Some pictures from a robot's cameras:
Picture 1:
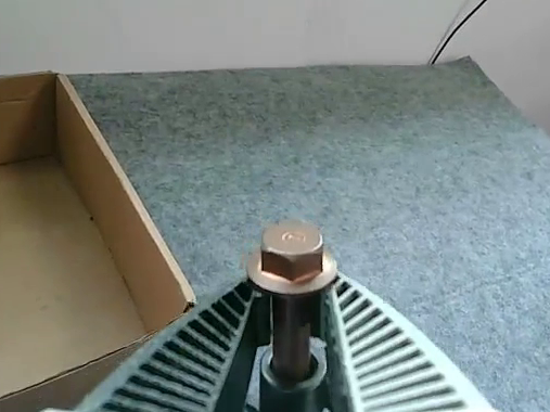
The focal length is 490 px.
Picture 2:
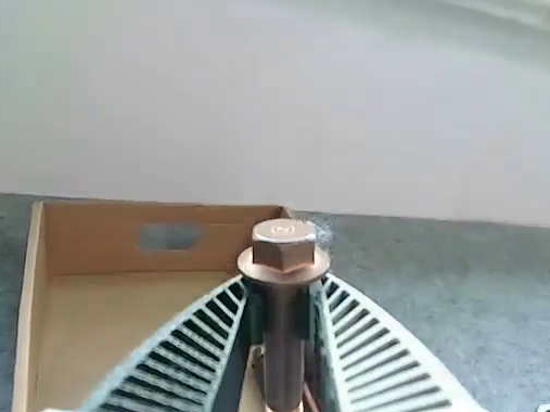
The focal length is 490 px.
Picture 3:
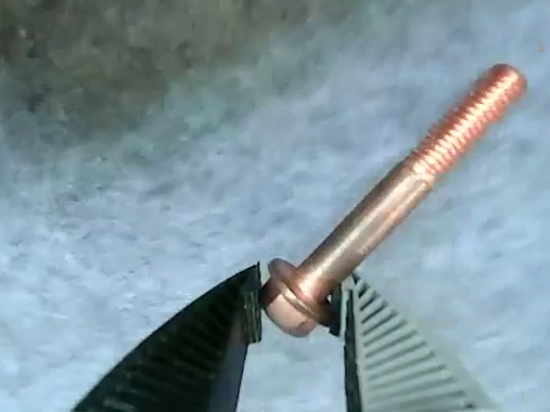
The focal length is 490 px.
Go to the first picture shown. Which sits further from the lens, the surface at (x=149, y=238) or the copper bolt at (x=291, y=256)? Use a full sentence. Of the two, the copper bolt at (x=291, y=256) and the surface at (x=149, y=238), the farther is the surface at (x=149, y=238).
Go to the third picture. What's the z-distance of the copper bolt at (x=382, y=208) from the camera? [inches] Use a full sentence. Looking through the camera, the copper bolt at (x=382, y=208) is about 4.2 in away.
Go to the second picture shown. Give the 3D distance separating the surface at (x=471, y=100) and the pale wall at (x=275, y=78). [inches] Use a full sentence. The straight-line distance between the surface at (x=471, y=100) and the pale wall at (x=275, y=78) is 8.4 in.
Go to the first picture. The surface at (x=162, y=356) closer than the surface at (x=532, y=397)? Yes
